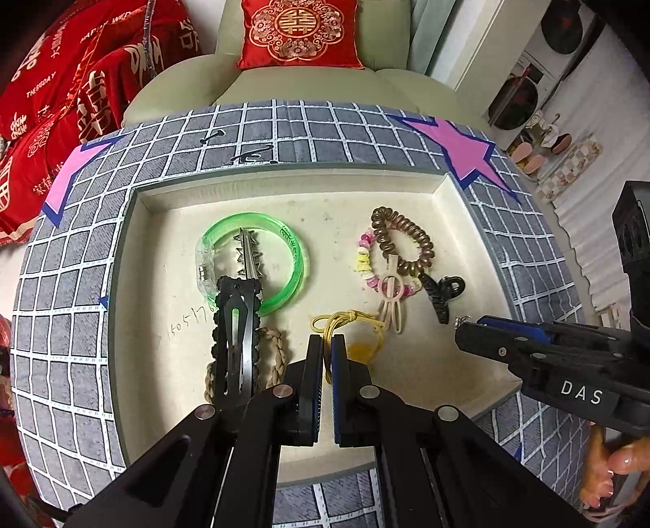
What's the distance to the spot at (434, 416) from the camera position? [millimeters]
60mm
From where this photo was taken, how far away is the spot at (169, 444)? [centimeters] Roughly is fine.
5cm
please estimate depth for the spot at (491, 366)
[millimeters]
175mm
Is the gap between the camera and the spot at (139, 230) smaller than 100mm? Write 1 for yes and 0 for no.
0
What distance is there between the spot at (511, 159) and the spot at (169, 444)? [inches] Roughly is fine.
92in
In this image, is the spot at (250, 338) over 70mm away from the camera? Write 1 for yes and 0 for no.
1
